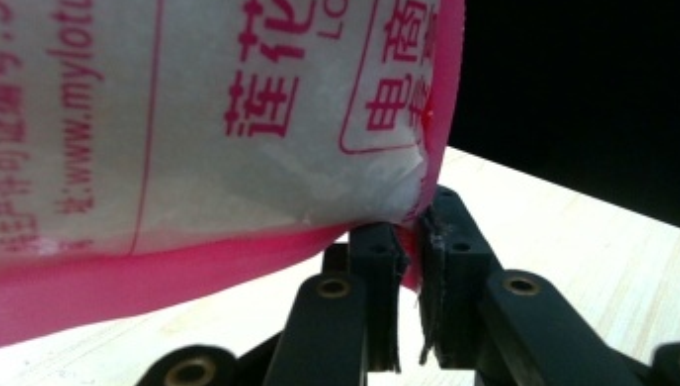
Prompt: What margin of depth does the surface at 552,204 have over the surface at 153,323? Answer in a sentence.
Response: Behind the surface at 153,323, at a greater camera distance, sits the surface at 552,204, by 4.2 in.

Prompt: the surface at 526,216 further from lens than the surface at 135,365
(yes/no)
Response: yes

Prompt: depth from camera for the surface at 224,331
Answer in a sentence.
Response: From the lens, the surface at 224,331 is about 7.3 in away.

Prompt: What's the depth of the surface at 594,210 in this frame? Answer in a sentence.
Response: The depth of the surface at 594,210 is 11.5 in.

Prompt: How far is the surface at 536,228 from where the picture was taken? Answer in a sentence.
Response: The surface at 536,228 appears at a camera distance of 10.5 in.

